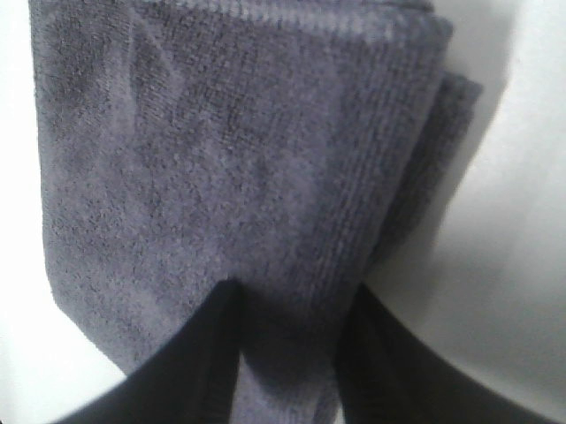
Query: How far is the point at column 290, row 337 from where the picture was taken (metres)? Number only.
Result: 0.106
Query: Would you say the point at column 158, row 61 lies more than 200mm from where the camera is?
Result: no
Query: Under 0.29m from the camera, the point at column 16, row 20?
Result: yes
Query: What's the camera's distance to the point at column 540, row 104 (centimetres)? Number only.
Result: 8.7
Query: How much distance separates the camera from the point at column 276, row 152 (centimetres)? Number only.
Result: 9.7
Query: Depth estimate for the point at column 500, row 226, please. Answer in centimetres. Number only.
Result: 9.6
